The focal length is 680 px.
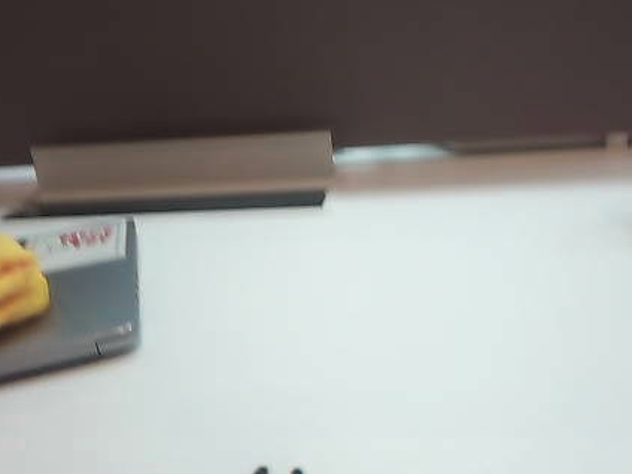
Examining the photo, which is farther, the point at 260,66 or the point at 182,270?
the point at 260,66

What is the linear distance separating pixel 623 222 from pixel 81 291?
46.0 cm

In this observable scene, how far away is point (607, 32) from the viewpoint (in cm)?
68.7

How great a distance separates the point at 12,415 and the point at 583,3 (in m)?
0.626

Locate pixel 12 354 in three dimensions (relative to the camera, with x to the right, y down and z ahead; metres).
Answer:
(-0.205, 0.079, 0.472)

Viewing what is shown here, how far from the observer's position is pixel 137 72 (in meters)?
0.800

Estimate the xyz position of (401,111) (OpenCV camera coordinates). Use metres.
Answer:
(0.098, -0.143, 0.767)

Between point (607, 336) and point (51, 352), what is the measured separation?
37.3cm

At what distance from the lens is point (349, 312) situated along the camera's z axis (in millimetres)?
505

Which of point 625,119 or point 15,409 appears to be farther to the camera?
point 625,119

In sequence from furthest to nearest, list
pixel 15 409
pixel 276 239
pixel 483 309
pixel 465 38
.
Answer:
pixel 465 38 > pixel 276 239 > pixel 483 309 > pixel 15 409

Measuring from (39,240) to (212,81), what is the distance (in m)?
0.267

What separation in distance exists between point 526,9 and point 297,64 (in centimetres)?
25.1

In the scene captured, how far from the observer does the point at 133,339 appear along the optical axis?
0.488m

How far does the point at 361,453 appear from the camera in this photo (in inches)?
14.48

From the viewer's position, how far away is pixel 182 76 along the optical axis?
0.793 metres

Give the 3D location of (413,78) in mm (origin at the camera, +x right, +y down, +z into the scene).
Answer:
(108, -176, 745)

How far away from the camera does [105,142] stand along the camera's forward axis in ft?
2.800

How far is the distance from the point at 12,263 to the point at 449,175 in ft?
1.467

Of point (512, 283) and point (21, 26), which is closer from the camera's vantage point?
point (512, 283)

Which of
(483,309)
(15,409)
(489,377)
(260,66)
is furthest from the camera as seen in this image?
(260,66)

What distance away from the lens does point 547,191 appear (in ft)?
2.193

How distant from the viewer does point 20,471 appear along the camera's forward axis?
39.1cm
